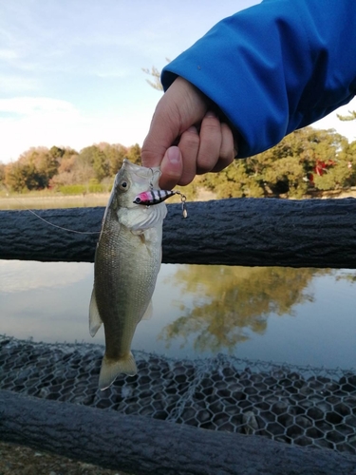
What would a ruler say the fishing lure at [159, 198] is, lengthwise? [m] Around 0.042 metres
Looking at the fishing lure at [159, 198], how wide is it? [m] Around 0.010 metres
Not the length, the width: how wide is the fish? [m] Around 0.058 metres
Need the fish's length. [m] Around 0.205 metres
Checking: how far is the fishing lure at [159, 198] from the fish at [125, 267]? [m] Around 0.082 metres
